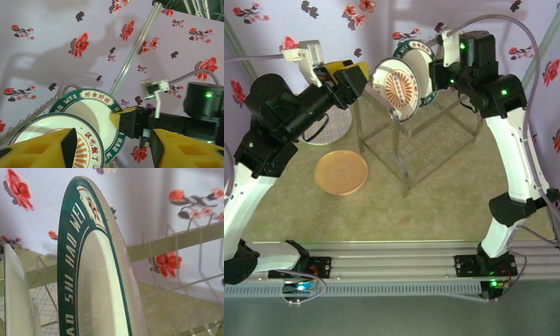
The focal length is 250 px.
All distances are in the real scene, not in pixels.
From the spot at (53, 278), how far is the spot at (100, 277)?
14.8 cm.
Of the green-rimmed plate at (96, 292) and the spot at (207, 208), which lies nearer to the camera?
The green-rimmed plate at (96, 292).
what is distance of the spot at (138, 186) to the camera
50.5 cm.
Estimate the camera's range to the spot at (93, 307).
18.0 cm.
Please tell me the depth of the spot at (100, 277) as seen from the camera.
16.2 cm.
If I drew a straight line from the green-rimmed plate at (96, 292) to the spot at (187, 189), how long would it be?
35.1 cm.
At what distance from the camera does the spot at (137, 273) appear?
69.1 cm.
